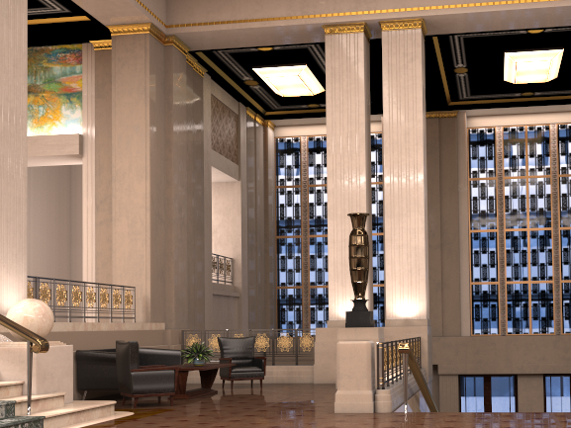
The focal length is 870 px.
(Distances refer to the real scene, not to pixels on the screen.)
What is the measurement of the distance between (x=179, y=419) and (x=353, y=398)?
194 centimetres

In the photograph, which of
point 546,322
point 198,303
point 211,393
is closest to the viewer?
point 211,393

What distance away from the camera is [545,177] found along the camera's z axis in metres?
21.8

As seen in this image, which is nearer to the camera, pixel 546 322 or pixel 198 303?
pixel 198 303

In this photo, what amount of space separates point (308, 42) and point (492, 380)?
9633 mm

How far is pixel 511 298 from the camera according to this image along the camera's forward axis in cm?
2160

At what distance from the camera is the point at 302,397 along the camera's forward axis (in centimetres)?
1192

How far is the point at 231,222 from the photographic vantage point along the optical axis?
68.6 ft

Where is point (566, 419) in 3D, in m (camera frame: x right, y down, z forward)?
(2.84, 2.08, 8.49)

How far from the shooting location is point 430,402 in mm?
12821

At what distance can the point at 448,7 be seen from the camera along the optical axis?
15.2 m

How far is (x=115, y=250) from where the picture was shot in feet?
51.1

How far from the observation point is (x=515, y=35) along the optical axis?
16.7 meters

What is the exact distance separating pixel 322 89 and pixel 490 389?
8337mm

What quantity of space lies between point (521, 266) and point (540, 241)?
2.61 ft

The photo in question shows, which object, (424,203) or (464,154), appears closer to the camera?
(424,203)

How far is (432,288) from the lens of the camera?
70.4ft

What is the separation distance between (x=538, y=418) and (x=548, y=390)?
42.1ft

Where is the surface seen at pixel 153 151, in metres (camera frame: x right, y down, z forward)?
(-2.31, -1.08, 15.84)

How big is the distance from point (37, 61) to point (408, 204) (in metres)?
7.59

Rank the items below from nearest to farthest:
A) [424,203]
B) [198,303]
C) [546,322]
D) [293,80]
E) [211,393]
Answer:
[211,393] < [424,203] < [198,303] < [293,80] < [546,322]

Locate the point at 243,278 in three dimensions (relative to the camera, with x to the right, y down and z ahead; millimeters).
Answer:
(-981, 1538, 20842)

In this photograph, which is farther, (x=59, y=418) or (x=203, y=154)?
(x=203, y=154)
